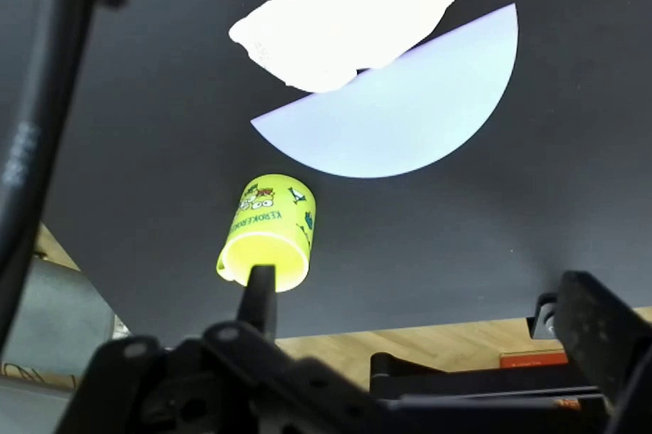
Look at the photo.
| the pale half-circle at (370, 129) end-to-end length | 22.5 cm |
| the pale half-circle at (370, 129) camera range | 51.8 cm |
